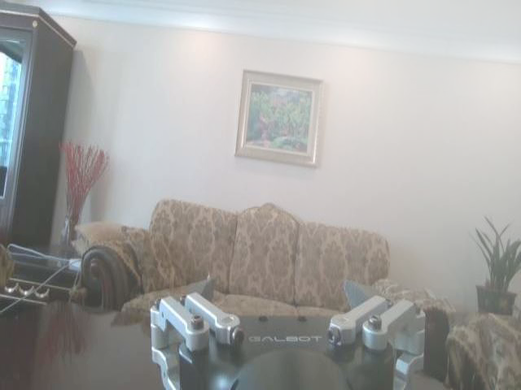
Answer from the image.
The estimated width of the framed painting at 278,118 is 0.78 m.
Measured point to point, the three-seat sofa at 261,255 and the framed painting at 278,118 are 1.03 m apart.
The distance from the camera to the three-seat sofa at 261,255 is 2.20 m.
